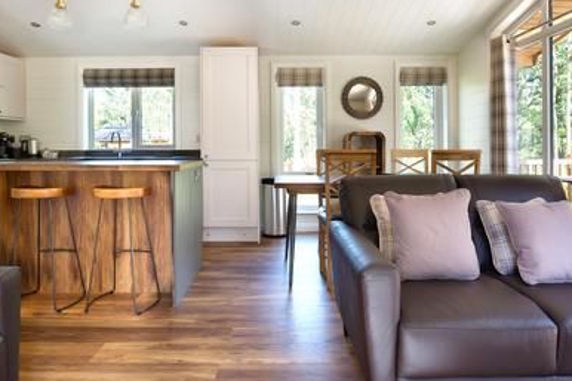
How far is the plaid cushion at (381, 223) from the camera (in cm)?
194.3
